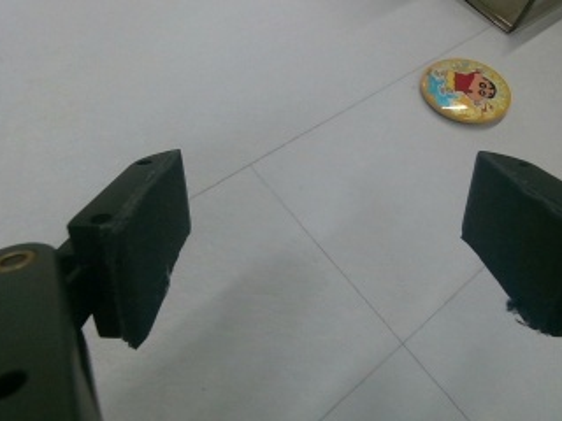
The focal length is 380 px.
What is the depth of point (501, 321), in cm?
13.8
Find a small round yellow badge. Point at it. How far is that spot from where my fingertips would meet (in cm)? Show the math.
Where the fingertips would meet: at (320, 194), depth ≈ 10.8 cm
Small round yellow badge: at (466, 92), depth ≈ 18.5 cm
Forward = object depth − fingertip depth = 18.5 − 10.8 = 7.7 cm
Right of the fingertips ≈ 7.4 cm
Down from the fingertips ≈ -5.3 cm
Total distance = √(forward² + right² + down²) = √(7.7² + 7.4² + (-5.3)²) = 11.9 cm
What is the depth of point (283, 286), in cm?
13.9
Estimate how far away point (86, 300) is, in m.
0.071
